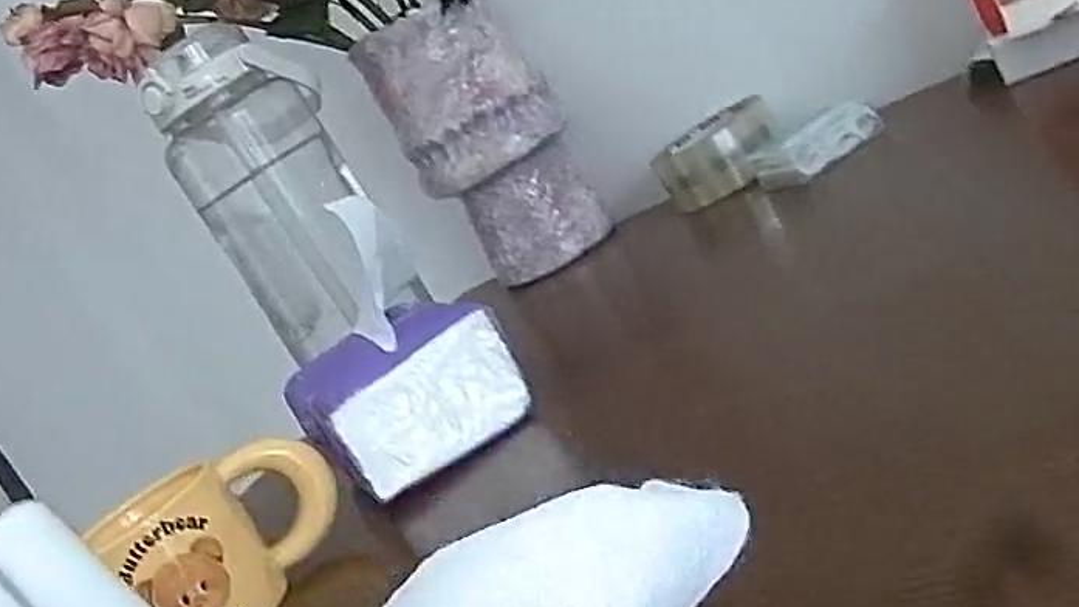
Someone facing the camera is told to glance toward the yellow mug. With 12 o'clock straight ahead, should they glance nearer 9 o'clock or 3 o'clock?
3 o'clock
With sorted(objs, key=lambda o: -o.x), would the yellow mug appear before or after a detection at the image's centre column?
after
